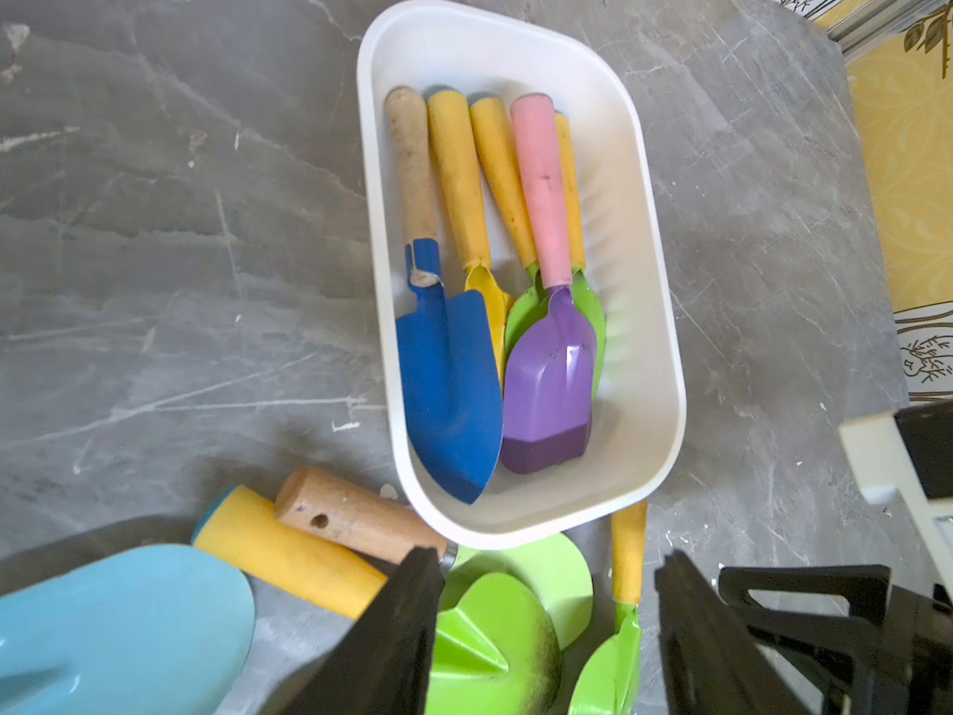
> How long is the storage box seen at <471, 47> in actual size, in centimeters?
Around 24.6 cm, longest side.
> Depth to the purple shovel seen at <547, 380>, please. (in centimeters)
Somewhere near 24.1 cm.
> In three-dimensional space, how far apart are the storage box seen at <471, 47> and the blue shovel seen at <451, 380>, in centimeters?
My estimate is 16.9 cm.
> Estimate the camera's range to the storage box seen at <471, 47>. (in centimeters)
I'd estimate 23.9 cm.
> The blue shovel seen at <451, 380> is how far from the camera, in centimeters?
21.6 cm from the camera.
